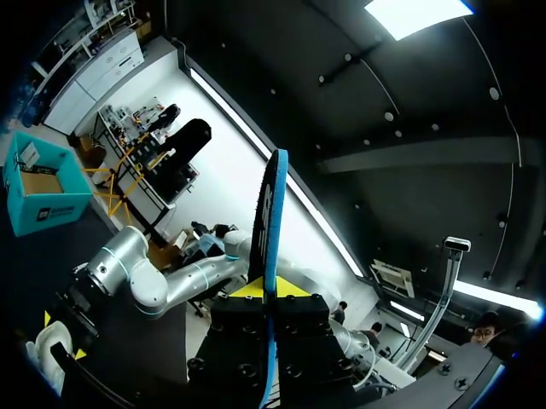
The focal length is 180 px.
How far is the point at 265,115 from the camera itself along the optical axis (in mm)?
2879

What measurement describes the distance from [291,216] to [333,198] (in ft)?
3.022

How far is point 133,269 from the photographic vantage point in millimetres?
305

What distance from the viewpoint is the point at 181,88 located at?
2.634 metres

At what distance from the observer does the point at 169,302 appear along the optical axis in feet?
1.115

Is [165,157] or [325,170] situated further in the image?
[325,170]

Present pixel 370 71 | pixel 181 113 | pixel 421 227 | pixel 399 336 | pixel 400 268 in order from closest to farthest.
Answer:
1. pixel 370 71
2. pixel 421 227
3. pixel 400 268
4. pixel 181 113
5. pixel 399 336

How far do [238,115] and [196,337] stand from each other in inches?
129.48

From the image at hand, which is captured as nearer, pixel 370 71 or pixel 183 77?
pixel 370 71

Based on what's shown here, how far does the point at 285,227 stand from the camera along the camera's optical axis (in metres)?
3.539

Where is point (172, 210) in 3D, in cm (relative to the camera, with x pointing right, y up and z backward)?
(-165.7, -2.1, -270.7)

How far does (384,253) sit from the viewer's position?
349.7 centimetres

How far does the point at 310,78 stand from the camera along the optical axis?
2069 mm

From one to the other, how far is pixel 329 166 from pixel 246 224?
177.5cm

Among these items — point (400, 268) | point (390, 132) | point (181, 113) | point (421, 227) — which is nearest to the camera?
point (390, 132)

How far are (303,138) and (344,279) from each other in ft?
11.790

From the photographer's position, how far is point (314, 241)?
149.86 inches

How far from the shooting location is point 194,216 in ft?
9.381

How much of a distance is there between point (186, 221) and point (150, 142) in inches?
56.92

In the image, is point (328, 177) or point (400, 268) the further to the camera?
point (328, 177)

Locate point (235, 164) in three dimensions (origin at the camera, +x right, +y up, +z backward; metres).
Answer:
(-0.639, 0.802, -3.119)

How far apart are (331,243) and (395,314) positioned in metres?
3.420

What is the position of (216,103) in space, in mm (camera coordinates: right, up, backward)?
(-1066, 2032, -2935)
